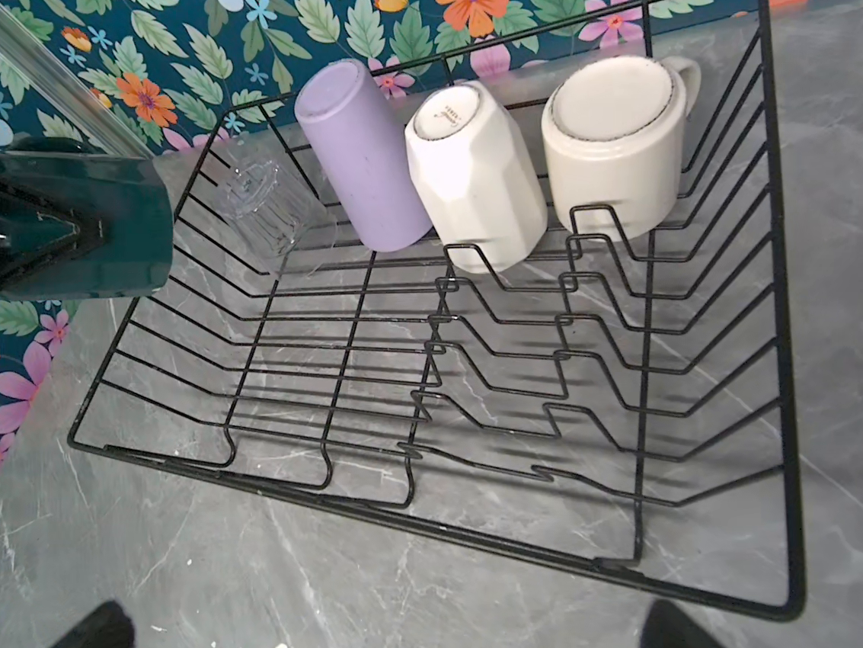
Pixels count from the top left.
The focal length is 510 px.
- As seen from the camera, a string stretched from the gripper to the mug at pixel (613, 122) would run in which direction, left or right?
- Right.
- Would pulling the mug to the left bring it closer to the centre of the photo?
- Yes.
